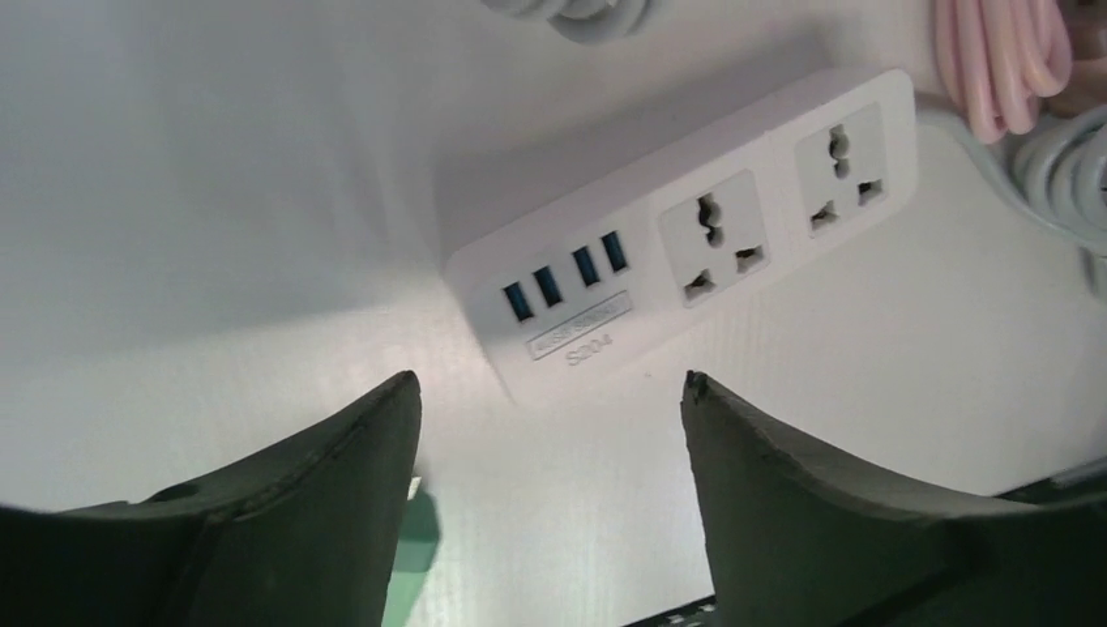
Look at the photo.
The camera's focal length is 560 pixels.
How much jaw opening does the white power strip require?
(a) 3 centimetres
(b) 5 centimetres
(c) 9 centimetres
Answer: (b)
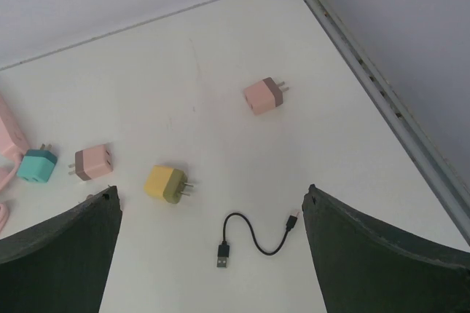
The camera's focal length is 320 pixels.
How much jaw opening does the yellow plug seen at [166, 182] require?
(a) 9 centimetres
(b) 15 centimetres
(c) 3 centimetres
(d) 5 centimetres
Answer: (d)
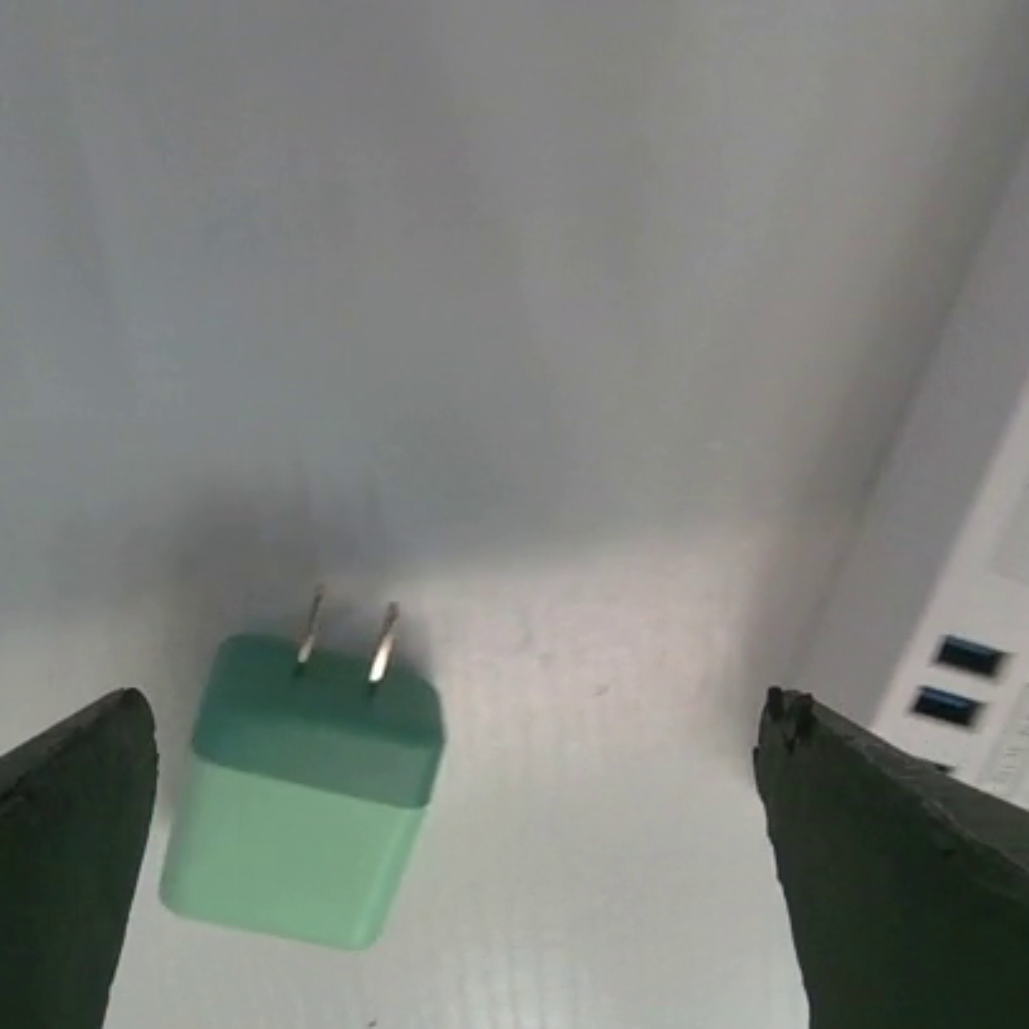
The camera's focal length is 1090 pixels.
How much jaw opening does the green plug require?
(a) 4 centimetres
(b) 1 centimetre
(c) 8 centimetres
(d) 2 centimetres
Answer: (a)
